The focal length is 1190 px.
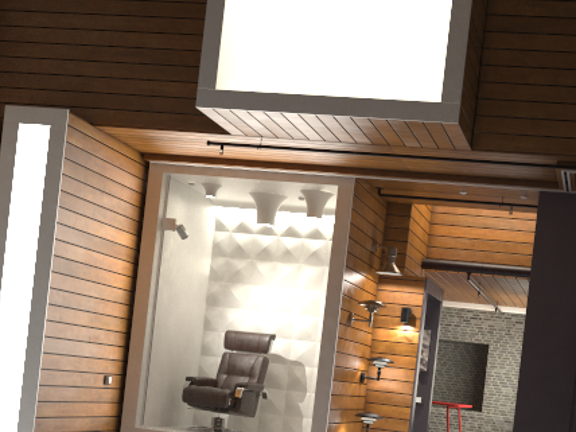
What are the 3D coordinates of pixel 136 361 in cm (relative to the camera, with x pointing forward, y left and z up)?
(1139, 145, -139)

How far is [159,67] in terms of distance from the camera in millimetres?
10395

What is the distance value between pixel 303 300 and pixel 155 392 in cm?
199

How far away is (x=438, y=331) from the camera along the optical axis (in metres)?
13.7

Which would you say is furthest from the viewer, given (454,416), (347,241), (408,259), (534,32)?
(454,416)

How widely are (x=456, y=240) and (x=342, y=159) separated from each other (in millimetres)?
3696

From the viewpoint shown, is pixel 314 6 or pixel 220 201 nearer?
pixel 314 6

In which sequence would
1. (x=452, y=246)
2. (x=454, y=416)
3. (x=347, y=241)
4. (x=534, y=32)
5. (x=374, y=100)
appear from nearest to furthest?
(x=374, y=100) → (x=534, y=32) → (x=347, y=241) → (x=452, y=246) → (x=454, y=416)

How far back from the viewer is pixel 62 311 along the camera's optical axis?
1008cm

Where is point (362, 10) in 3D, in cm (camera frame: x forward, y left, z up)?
(1085, -66, 179)

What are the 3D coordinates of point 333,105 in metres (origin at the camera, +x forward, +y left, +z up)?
(8.97, -0.33, 0.80)

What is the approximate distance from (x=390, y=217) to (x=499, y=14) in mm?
3477

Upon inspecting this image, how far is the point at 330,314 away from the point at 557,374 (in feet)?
7.02

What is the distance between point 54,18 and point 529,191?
451 cm

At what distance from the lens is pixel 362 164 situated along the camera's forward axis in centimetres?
1078

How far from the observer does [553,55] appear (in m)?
9.56

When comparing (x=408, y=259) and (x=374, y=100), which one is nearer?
(x=374, y=100)

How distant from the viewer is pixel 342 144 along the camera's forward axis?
999 centimetres

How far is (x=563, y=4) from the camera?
9.61 meters

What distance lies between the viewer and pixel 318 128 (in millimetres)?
9473

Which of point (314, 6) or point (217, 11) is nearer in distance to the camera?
point (217, 11)

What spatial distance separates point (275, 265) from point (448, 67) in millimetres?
4625

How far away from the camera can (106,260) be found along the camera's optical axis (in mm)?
10901
